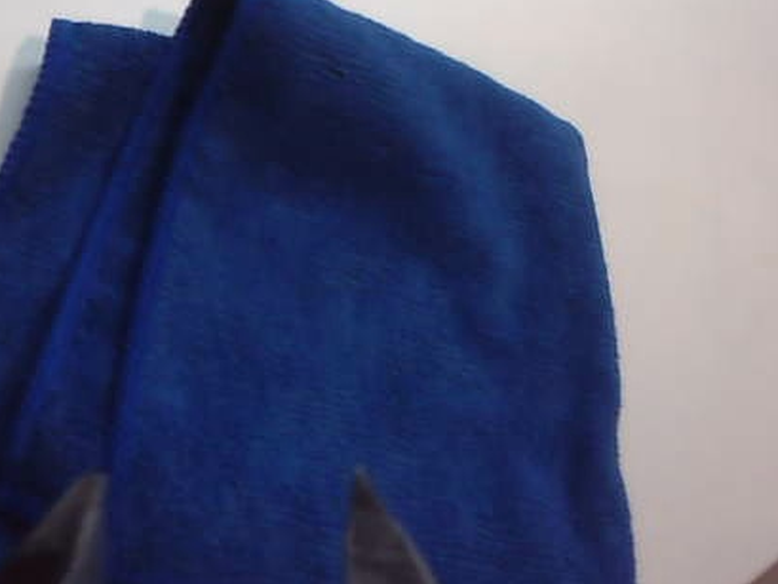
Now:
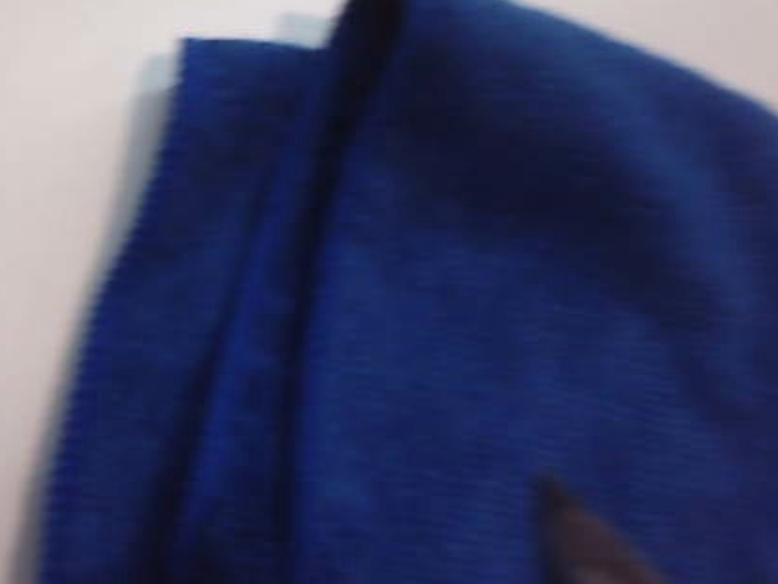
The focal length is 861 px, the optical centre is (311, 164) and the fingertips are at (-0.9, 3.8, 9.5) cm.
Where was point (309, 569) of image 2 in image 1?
[129, 452]
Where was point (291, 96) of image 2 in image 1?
[145, 72]
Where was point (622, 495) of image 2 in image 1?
[402, 411]
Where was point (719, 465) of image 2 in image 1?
[483, 389]
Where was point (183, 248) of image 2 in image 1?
[43, 195]
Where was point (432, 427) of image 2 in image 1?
[246, 349]
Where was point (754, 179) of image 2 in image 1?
[526, 162]
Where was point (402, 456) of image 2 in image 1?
[219, 371]
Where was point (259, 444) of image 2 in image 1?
[96, 354]
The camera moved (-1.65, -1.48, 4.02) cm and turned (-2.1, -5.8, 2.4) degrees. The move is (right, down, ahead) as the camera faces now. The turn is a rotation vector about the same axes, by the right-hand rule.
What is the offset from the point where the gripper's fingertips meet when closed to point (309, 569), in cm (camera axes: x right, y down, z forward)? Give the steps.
In image 1: (129, 452)
Lens distortion: small
Without the rotation = (129, 452) rotated by (2.1, 5.8, -2.4) degrees = (231, 419)
Disparity in y = 419 - 569 = -150 px
Pixels from centre = 419 - 164 = 255 px
Depth = (focal length * move down - pixels from centre * move ahead) / disparity = (861 * (-1.48) - 255 * 4.02) / (-150) = (-1274.28 - 1025.1) / (-150) = -2299.38 / (-150) = 15.3 cm
Right of the camera = (x - centre x) * depth / focal length = (309 - 311) * 15.3 / 861 = 0.0 cm
Down from the camera = (y - centre y) * depth / focal length = (569 - 164) * 15.3 / 861 = 7.2 cm
From the fingertips = (right, down, depth) - fingertips = (0.0, 7.2, 15.3) - (-0.9, 3.8, 9.5) = (0.9, 3.4, 5.8) cm
Would closing now pinch that exact spot? no
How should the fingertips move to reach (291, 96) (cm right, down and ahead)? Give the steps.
In image 1: (145, 72)
Lens distortion: small
Without the rotation = (145, 72) rotated by (2.1, 5.8, -2.4) degrees = (229, 47)
Disparity in x = 229 - 291 = -62 px
Pixels from centre = 229 - 311 = -82 px
Depth = (focal length * move right - pixels from centre * move ahead) / disparity = (861 * (-1.65) - (-82) * 4.02) / (-62) = (-1420.65 - (-329.64)) / (-62) = -1091.01 / (-62) = 17.6 cm
Right of the camera = (x - centre x) * depth / focal length = (291 - 311) * 17.6 / 861 = -0.4 cm
Down from the camera = (y - centre y) * depth / focal length = (96 - 164) * 17.6 / 861 = -1.4 cm
From the fingertips = (right, down, depth) - fingertips = (-0.4, -1.4, 17.6) - (-0.9, 3.8, 9.5) = (0.5, -5.2, 8.1) cm
Would closing now pinch that exact spot? no
